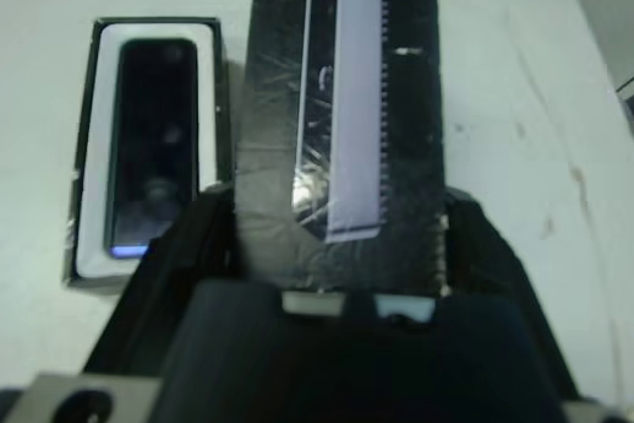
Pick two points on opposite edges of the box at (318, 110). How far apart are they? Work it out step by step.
Physical size ≈ 5.4 cm
Opposite edges: (242, 110), (440, 110)
Size in the image = 440 − 242 = 198 px
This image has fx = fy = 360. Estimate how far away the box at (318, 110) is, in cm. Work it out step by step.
Distance = focal length × physical size ÷ size in the image = 360 × 5.4 ÷ 198 = 9.8 cm
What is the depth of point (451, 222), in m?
0.10
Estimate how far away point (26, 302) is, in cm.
13.2
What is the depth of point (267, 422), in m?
0.04
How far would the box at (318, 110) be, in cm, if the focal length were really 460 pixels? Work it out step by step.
Distance = focal length × physical size ÷ size in the image = 460 × 5.4 ÷ 198 = 12.5 cm
